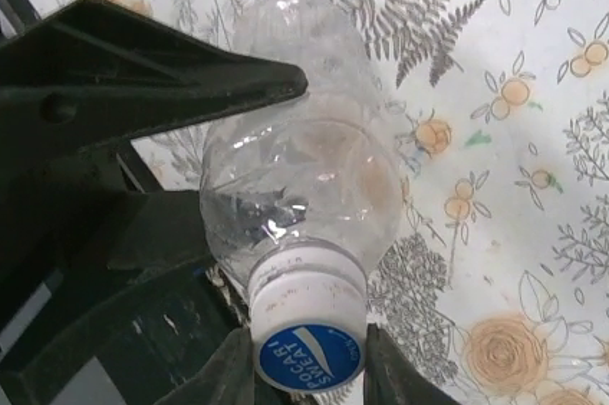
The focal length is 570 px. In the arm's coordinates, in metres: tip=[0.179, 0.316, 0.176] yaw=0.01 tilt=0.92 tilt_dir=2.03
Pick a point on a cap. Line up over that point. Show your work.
Cap: at (306, 290)
Spot straight below the gripper: (472, 286)
Gap right in the picture ≈ 0.007 m (as if seen from straight overhead; perspective puts the point's pixel left of the landing spot)
Gap up in the picture ≈ 0.016 m
Picture right, in the arm's axes = (cos(yaw), sin(yaw)) = (cos(0.01), sin(0.01)) = (1.000, 0.010)
Picture up, in the arm's axes = (-sin(yaw), cos(yaw)) = (-0.010, 1.000)
Move = gap right * picture right + gap up * picture up = 0.007 * (1.000, 0.010) + 0.016 * (-0.010, 1.000) = (0.007, 0.016) m
Goal = tip + move = (0.179, 0.316) + (0.007, 0.016) = (0.186, 0.332) m
Length of the move = sqrt(0.007^2 + 0.016^2) = 0.017 m
Lined up to begin with (within 0.02 m)? 0.017 < 0.02, so yes
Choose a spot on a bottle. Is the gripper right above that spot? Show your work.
Bottle: at (299, 190)
Spot straight below the gripper: (472, 286)
Gap right in the picture ≈ -0.011 m
Gap up in the picture ≈ 0.041 m
Picture right, in the arm's axes = (cos(yaw), sin(yaw)) = (cos(0.01), sin(0.01)) = (1.000, 0.010)
Picture up, in the arm's axes = (-sin(yaw), cos(yaw)) = (-0.010, 1.000)
Move = gap right * picture right + gap up * picture up = -0.011 * (1.000, 0.010) + 0.041 * (-0.010, 1.000) = (-0.011, 0.041) m
Goal = tip + move = (0.179, 0.316) + (-0.011, 0.041) = (0.168, 0.357) m
Length of the move = sqrt((-0.011)^2 + 0.041^2) = 0.042 m
Lined up (within 0.02 m)? 0.042 >= 0.02, so no
